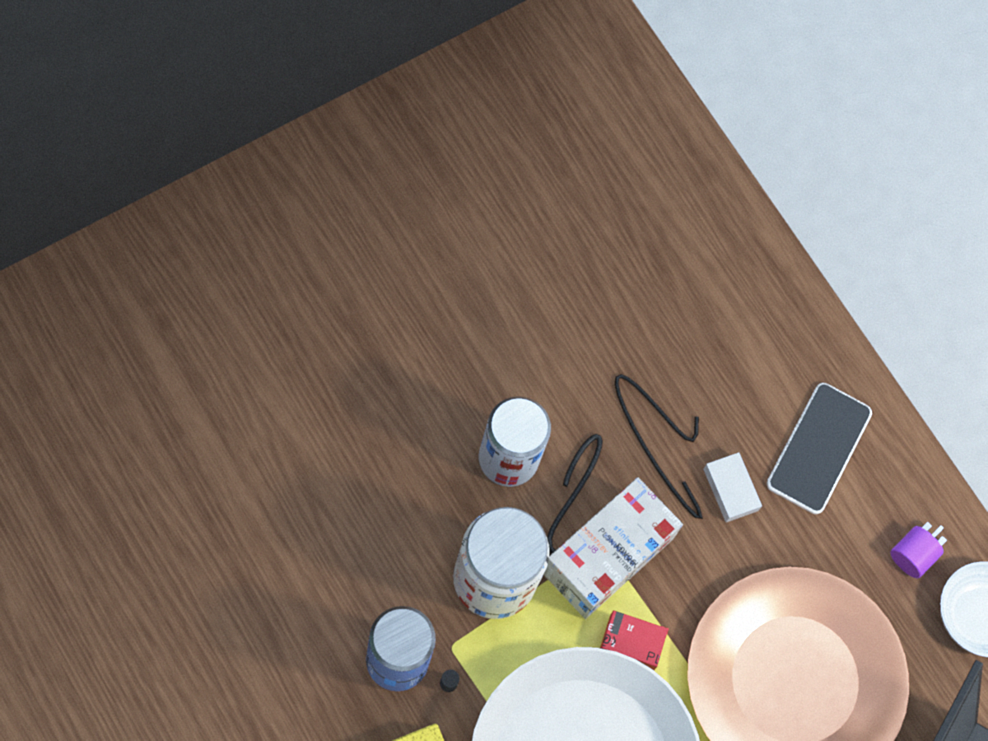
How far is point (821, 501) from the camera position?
2.28 m

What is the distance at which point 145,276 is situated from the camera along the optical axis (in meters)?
2.30

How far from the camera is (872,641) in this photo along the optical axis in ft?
7.31

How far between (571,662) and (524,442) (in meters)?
0.24

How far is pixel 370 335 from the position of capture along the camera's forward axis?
7.559 ft

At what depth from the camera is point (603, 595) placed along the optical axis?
2164mm

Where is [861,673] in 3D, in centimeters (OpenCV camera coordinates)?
(39.3, 32.4, 222.4)

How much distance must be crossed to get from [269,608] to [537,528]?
311mm

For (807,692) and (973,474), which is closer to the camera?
(807,692)

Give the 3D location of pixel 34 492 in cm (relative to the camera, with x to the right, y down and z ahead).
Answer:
(-48.8, 13.0, 221.4)

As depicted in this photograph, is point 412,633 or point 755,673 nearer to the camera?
point 412,633

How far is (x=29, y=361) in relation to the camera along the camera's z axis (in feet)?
7.41

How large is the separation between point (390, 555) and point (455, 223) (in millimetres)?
392

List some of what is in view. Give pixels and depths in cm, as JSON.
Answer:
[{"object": "box", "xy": [635, 638], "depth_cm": 219.4}]

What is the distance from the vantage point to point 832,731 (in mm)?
2202

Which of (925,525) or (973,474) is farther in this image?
(973,474)

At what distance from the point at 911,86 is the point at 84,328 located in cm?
144.0

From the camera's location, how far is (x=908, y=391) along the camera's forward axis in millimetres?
2991
